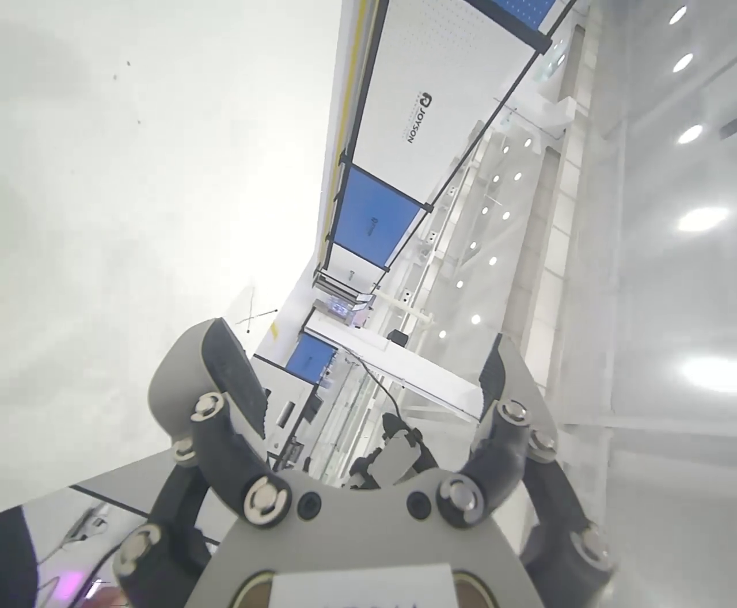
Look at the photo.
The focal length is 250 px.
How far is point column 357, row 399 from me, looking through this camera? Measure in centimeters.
approximately 448.3 centimeters
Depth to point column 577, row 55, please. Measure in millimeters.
approximately 4472 millimeters
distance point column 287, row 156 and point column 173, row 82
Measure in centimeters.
approximately 21.3 centimeters
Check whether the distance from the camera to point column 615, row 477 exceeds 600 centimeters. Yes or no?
no
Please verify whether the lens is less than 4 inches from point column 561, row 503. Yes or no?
yes
